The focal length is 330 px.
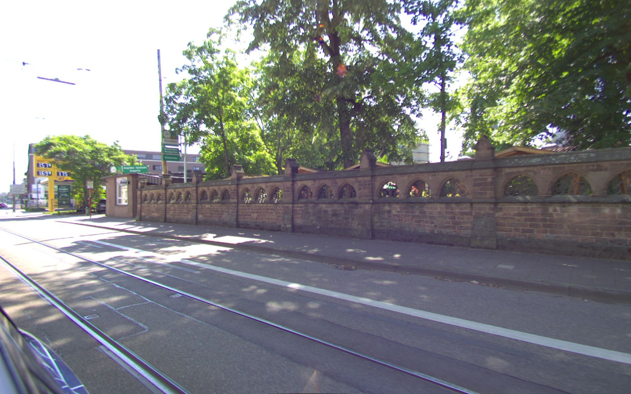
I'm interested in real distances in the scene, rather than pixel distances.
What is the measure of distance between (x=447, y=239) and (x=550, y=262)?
2496 mm

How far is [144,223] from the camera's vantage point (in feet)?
69.0

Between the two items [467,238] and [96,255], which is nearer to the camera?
[467,238]

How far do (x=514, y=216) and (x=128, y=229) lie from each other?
18118 millimetres

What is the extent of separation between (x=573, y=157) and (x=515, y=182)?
1.24 meters

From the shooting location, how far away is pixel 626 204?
6635mm

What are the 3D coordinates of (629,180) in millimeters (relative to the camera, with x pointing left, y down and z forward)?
(-6601, -308, 6794)

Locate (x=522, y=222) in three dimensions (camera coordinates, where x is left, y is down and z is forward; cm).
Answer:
(-504, 62, 779)

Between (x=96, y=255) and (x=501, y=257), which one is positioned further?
(x=96, y=255)

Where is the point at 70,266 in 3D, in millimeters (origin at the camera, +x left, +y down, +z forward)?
(5625, 1597, 7684)

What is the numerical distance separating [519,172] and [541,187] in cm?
57

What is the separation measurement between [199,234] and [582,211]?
12764mm

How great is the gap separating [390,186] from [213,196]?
986 centimetres

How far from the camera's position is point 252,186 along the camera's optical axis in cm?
1437

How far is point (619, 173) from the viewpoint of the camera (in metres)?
6.79

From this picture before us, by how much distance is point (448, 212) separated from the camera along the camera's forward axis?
8.91m

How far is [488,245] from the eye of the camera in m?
8.11

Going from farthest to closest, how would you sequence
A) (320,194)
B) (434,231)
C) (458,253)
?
1. (320,194)
2. (434,231)
3. (458,253)

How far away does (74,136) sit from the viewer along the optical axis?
35007 millimetres

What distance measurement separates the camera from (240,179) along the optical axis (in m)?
15.2

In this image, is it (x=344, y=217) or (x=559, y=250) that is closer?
(x=559, y=250)

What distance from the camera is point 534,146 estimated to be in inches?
346

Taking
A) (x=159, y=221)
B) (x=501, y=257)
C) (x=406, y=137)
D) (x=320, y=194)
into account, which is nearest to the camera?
(x=501, y=257)
